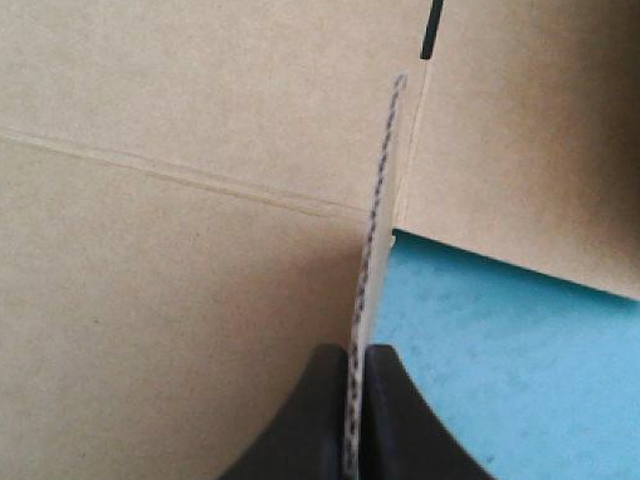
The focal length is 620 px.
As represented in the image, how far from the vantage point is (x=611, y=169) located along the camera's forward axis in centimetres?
22.2

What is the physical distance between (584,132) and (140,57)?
16.1cm

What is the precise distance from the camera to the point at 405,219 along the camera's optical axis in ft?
0.701

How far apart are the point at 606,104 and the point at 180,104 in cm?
15.5

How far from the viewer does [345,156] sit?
21.7 centimetres

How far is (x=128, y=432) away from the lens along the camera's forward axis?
7.69 inches

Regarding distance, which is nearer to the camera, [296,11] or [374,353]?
[374,353]

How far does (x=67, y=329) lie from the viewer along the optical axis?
0.200 meters

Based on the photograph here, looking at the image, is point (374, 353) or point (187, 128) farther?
point (187, 128)

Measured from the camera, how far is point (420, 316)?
0.208 metres

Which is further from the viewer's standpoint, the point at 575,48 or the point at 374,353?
the point at 575,48

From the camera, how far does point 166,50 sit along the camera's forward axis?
221 millimetres

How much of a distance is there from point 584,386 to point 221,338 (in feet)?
0.397

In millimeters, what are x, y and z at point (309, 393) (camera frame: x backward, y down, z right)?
(-98, 24, -2)

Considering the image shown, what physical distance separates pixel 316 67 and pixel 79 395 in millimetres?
134

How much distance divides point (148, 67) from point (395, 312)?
0.394 ft

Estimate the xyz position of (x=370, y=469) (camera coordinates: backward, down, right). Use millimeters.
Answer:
(-92, 34, 7)

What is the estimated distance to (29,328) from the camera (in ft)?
0.654

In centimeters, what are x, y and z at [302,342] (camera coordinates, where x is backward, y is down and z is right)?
(-20.4, 3.3, -0.6)

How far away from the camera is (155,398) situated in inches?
7.78

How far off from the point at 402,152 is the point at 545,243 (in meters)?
0.059
